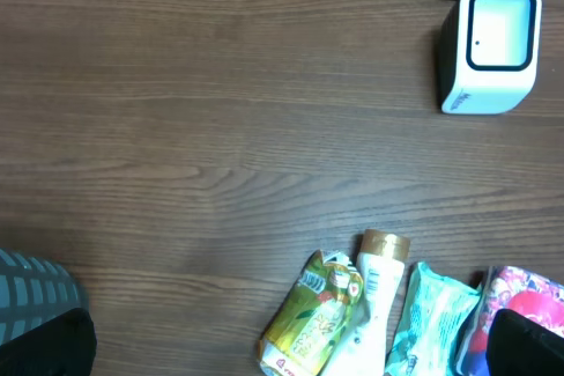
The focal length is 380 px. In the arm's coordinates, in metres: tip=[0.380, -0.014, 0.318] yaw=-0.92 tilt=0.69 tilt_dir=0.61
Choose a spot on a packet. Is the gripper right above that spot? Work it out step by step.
Packet: pixel (302, 336)
Spot straight below the gripper: (272, 297)
Error right in the image ~ 0.029 m
Error up in the image ~ -0.033 m
Image right, in the arm's axes = (cos(yaw), sin(yaw)) = (cos(-0.92), sin(-0.92)) = (0.606, -0.796)
Image up, in the arm's axes = (-sin(yaw), cos(yaw)) = (0.796, 0.606)
Move = error right * image right + error up * image up = 0.029 * (0.606, -0.796) + (-0.033) * (0.796, 0.606) = (-0.009, -0.043) m
Goal = tip + move = (0.380, -0.014) + (-0.009, -0.043) = (0.371, -0.057) m
Length of the move = sqrt((-0.009)**2 + (-0.043)**2) = 0.044 m
Lined up (within 0.02 m)? 0.044 >= 0.02, so no
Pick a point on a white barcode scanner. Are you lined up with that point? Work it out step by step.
White barcode scanner: pixel (489, 35)
Spot straight below the gripper: (272, 297)
Error right in the image ~ 0.228 m
Error up in the image ~ 0.278 m
Image right, in the arm's axes = (cos(yaw), sin(yaw)) = (cos(-0.92), sin(-0.92)) = (0.606, -0.796)
Image up, in the arm's axes = (-sin(yaw), cos(yaw)) = (0.796, 0.606)
Move = error right * image right + error up * image up = 0.228 * (0.606, -0.796) + 0.278 * (0.796, 0.606) = (0.359, -0.013) m
Goal = tip + move = (0.380, -0.014) + (0.359, -0.013) = (0.739, -0.027) m
Length of the move = sqrt(0.359**2 + (-0.013)**2) = 0.359 m
Lined up (within 0.02 m)? 0.359 >= 0.02, so no
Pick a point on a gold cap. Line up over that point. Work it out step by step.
Gold cap: pixel (387, 244)
Spot straight below the gripper: (272, 297)
Error right in the image ~ 0.113 m
Error up in the image ~ 0.055 m
Image right, in the arm's axes = (cos(yaw), sin(yaw)) = (cos(-0.92), sin(-0.92)) = (0.606, -0.796)
Image up, in the arm's axes = (-sin(yaw), cos(yaw)) = (0.796, 0.606)
Move = error right * image right + error up * image up = 0.113 * (0.606, -0.796) + 0.055 * (0.796, 0.606) = (0.112, -0.057) m
Goal = tip + move = (0.380, -0.014) + (0.112, -0.057) = (0.492, -0.071) m
Length of the move = sqrt(0.112**2 + (-0.057)**2) = 0.126 m
Lined up before moving (within 0.02 m)? 0.126 >= 0.02, so no
